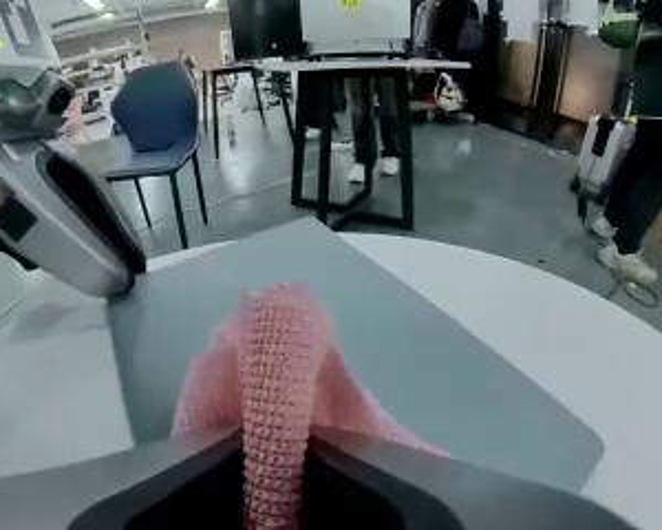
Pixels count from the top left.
depth from camera for pixel (460, 76)
Answer in feet. Return JSON. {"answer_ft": 11.7}
depth from camera for pixel (316, 224)
Answer in feet. Return JSON. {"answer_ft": 0.8}
depth from camera for pixel (535, 151)
Answer in feet. Return JSON. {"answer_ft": 9.8}
depth from camera for pixel (162, 394)
Answer in feet. Return JSON. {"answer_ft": 0.4}
depth from camera for pixel (521, 5)
Answer in feet. Return JSON. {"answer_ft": 9.2}
depth from camera for pixel (351, 162)
Answer in feet. Return JSON. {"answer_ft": 8.2}
